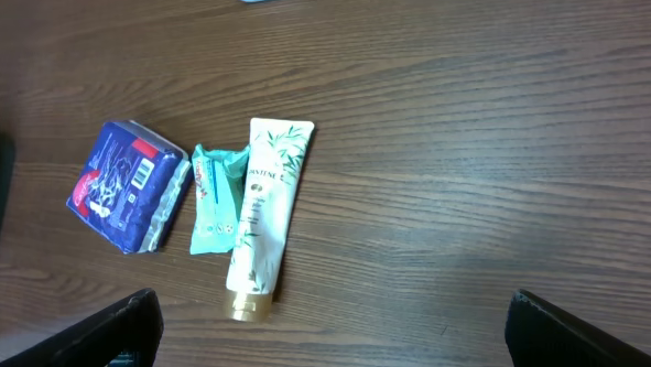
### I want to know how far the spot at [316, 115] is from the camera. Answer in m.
Roughly 0.401 meters.

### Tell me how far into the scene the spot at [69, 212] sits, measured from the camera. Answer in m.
Roughly 0.531 meters.

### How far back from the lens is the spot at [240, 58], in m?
Roughly 0.448 meters.

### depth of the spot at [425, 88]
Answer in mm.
Roughly 360 millimeters.

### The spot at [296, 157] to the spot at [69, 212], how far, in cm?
Roughly 38.6 centimeters.

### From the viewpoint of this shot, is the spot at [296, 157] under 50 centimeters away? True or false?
True.

